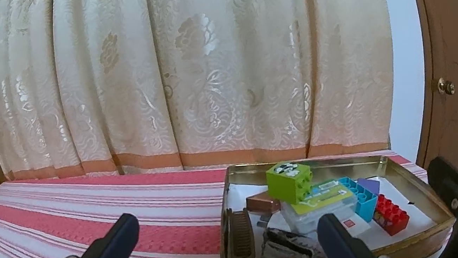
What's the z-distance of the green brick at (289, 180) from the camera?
~8.4 in
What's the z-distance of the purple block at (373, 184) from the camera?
~11.1 in
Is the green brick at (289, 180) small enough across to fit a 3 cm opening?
no
